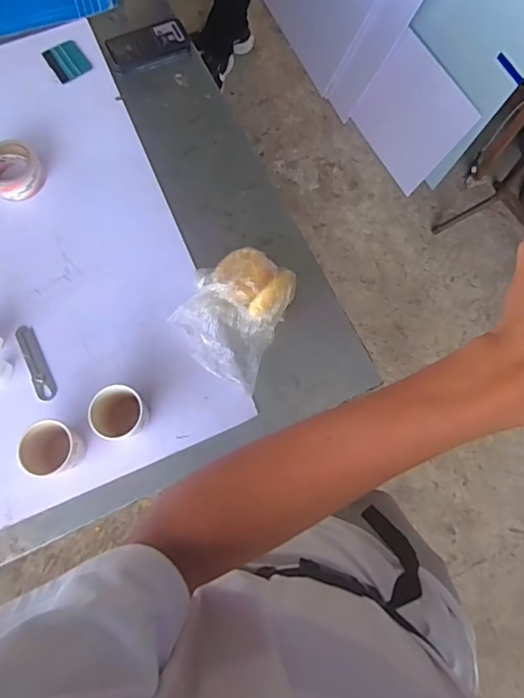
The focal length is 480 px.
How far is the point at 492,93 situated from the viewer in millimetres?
1354

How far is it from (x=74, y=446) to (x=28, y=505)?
0.472ft

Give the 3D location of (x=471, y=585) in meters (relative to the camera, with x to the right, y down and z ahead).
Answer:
(0.567, 0.636, 1.437)

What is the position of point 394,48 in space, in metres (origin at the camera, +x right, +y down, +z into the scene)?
(0.439, -1.005, 1.536)

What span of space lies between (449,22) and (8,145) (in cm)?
130.7

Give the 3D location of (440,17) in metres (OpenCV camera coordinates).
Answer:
(0.535, -0.998, 1.380)

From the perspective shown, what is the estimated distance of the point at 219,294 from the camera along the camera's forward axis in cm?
73.4

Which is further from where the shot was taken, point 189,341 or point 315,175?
point 315,175

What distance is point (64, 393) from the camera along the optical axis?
768mm

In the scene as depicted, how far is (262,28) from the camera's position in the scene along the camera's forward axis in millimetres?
1892

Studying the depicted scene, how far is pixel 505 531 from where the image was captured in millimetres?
1473

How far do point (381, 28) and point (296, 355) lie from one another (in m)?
1.35

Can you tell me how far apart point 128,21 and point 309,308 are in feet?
2.39

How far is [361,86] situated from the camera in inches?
66.36

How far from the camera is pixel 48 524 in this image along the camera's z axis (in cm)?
74.1

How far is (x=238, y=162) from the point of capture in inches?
33.87

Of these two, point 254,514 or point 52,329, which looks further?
point 52,329

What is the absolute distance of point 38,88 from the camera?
0.90 m

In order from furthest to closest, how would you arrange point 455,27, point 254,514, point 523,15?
point 455,27 → point 523,15 → point 254,514

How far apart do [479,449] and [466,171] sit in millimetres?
946

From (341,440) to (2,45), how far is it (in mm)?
1091

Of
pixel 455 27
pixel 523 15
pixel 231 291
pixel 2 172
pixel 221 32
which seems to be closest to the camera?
pixel 231 291
